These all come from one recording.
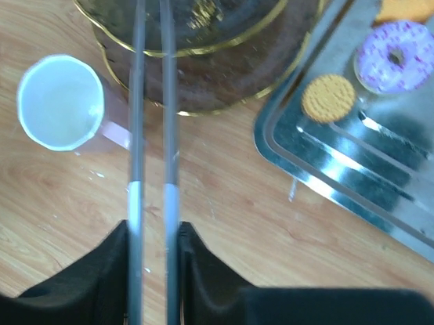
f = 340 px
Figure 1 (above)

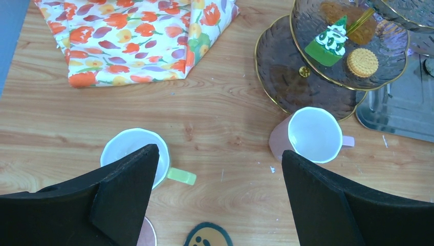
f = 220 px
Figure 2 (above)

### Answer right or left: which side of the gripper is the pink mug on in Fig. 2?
right

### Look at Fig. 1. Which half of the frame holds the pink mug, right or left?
left

